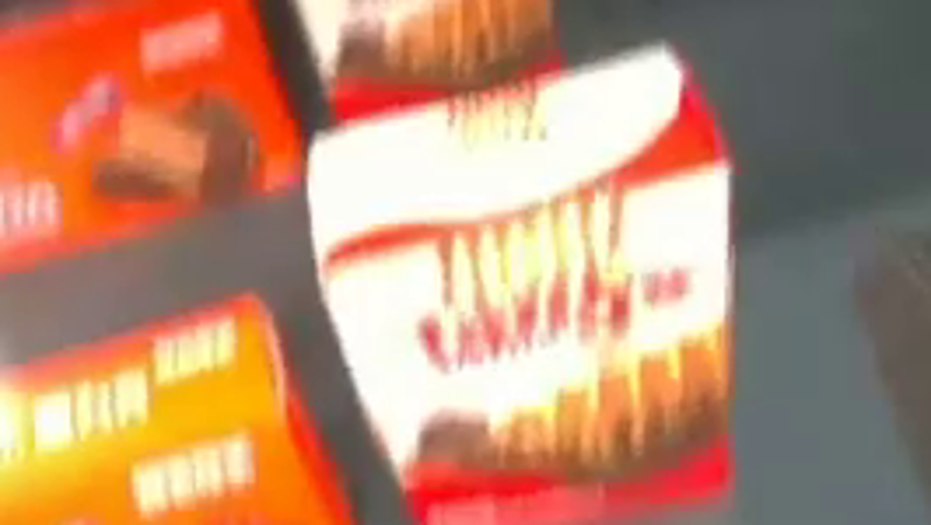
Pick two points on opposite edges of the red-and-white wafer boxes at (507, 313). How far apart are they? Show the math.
True size ≈ 10.2 cm
Opposite edges: (344, 350), (730, 263)
Size in pixels = √((730 − 344)² + (350 − 263)²) = 396 px
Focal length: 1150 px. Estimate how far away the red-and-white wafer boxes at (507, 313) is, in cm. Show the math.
Depth = focal length × true size ÷ size in pixels = 1150 × 10.2 ÷ 396 = 29.6 cm
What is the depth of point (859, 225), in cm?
42.1
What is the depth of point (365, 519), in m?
0.384
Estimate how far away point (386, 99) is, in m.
0.477
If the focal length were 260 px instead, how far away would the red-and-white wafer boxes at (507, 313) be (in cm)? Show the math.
Depth = focal length × true size ÷ size in pixels = 260 × 10.2 ÷ 396 = 6.7 cm
